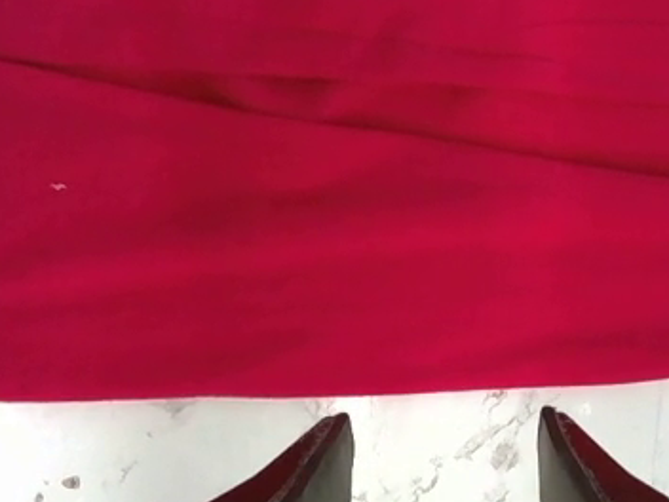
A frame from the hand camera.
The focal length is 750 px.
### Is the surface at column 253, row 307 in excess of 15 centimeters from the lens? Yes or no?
yes

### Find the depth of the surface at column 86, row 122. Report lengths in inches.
9.6

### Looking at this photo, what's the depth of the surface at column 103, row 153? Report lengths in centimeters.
24.5

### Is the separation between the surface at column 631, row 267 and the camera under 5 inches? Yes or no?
no

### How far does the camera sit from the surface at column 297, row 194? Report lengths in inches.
10.3

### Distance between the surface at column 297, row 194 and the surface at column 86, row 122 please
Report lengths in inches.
2.6

